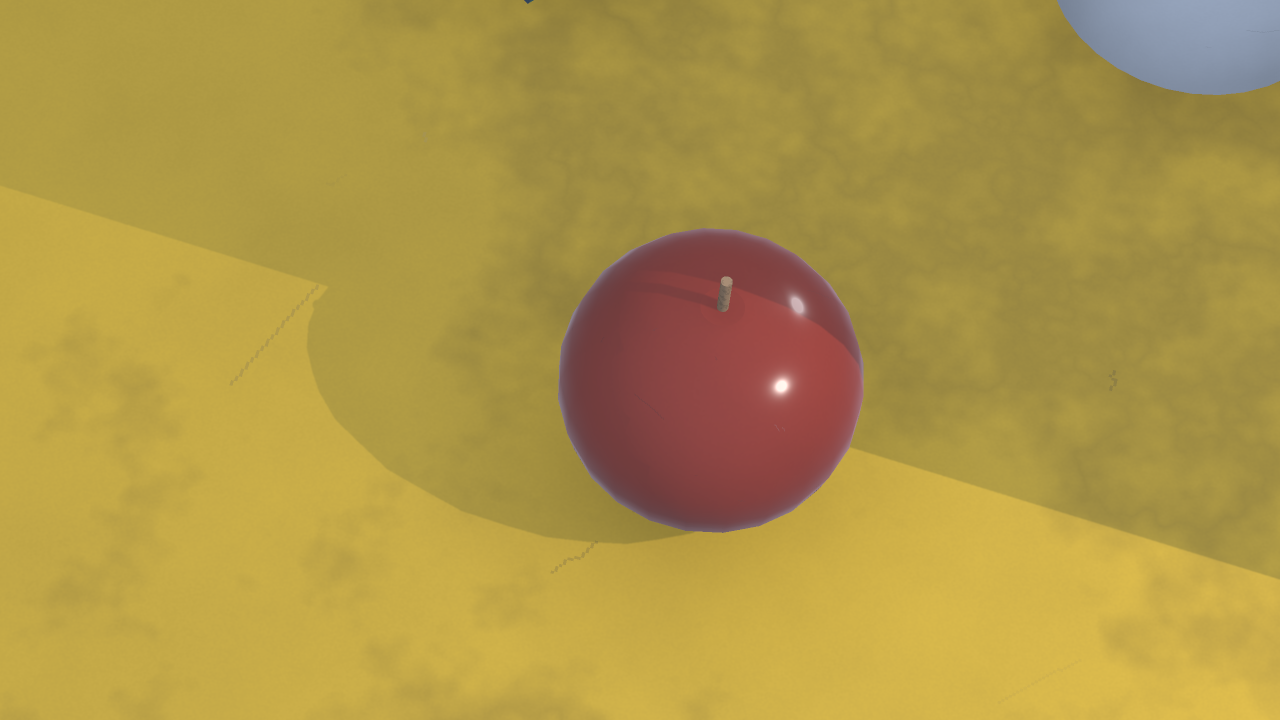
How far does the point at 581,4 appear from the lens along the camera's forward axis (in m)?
1.055

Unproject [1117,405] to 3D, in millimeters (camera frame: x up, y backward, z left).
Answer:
(-10, -1008, -108)

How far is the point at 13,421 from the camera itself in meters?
0.986

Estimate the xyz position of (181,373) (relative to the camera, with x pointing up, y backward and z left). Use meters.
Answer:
(-0.003, -0.995, 0.102)

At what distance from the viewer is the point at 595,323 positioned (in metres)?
0.950

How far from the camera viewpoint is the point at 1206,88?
1051mm

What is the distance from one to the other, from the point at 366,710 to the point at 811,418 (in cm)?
11.4

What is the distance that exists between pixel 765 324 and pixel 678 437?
3.0cm

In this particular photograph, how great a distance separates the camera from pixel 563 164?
1031mm

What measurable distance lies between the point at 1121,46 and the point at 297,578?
0.237 meters

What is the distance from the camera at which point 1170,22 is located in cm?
103.3

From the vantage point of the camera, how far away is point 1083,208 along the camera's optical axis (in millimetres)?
1035

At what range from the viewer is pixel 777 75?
104.8cm

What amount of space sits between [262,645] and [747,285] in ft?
0.429

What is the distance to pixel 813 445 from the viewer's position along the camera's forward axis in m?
0.947

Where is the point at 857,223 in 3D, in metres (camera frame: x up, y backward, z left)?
(0.031, -1.028, -0.050)

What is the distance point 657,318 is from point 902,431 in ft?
0.277
